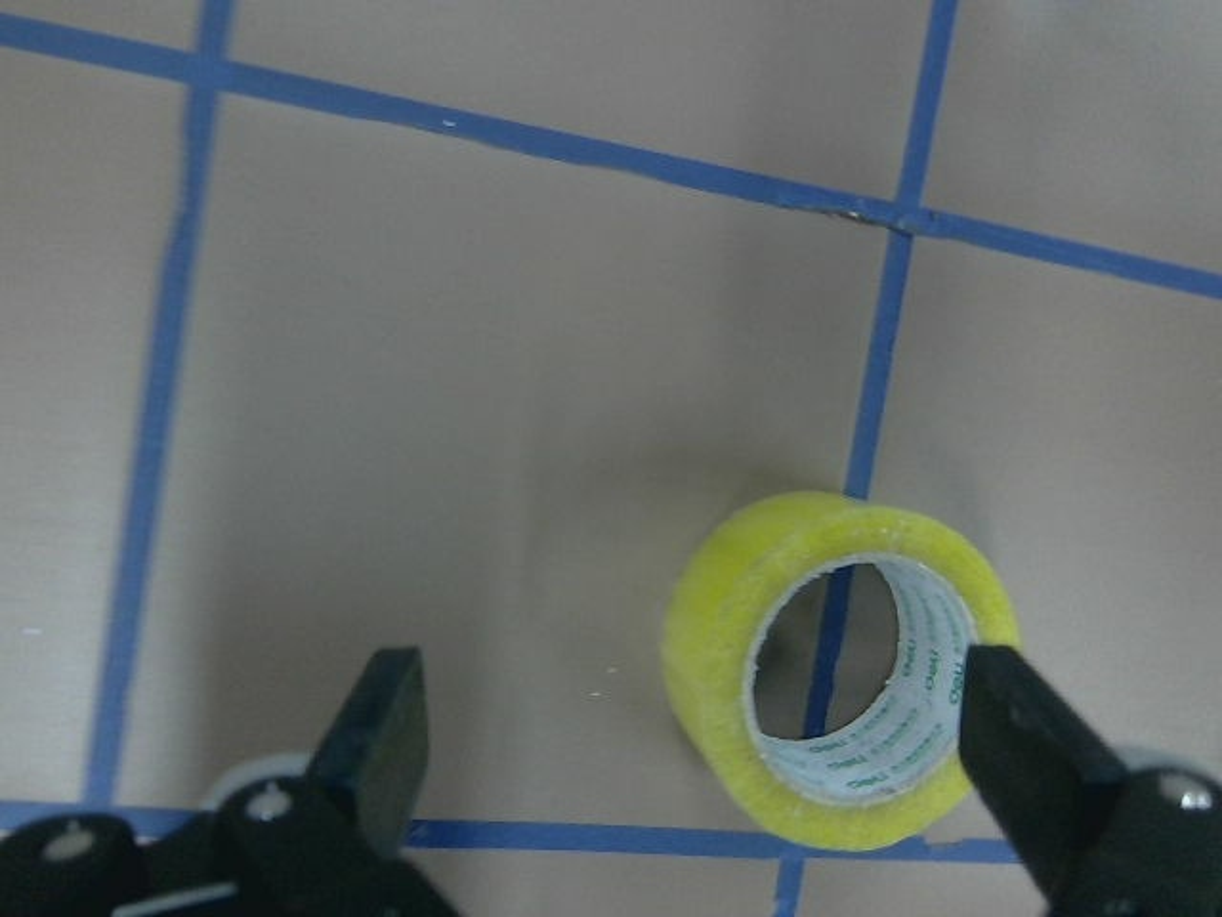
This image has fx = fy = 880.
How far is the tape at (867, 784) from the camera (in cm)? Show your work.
True size ~ 9.8 cm
Edges: (775, 833), (882, 506)
Size in pixels = sqrt((882 - 775)**2 + (833 - 506)**2) = 344 px
Distance from the camera = focal length * true size / size in pixels = 880 * 9.8 / 344 = 25.1 cm
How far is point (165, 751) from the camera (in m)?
0.260
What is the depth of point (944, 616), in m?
0.286
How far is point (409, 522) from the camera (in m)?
0.275
